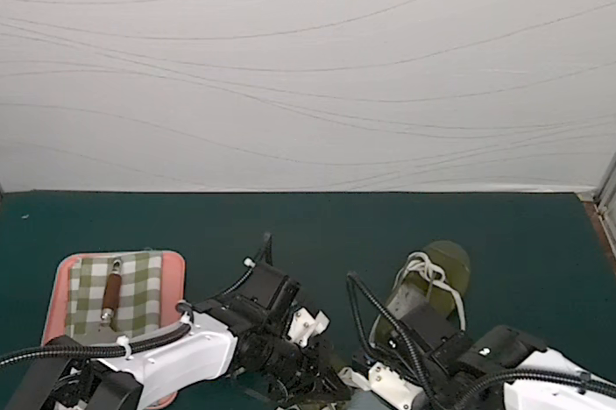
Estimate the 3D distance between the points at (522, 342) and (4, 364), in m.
0.457
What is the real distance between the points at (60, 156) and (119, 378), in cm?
76.7
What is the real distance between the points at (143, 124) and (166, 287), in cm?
29.9
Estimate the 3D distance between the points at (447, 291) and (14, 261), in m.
0.751
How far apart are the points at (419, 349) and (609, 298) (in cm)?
58.9
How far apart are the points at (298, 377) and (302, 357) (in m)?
0.025
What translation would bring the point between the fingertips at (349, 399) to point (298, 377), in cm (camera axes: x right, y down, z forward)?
-7.2, -4.4, -6.8
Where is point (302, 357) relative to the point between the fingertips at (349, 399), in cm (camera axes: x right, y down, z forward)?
-6.6, -6.7, -6.0
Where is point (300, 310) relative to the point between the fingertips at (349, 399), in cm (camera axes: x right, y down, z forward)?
-6.6, -12.2, 0.9
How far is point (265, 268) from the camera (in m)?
0.781
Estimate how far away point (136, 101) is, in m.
1.090
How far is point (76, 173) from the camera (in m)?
1.222
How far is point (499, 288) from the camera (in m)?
1.059
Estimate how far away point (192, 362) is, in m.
0.623
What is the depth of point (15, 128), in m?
1.133
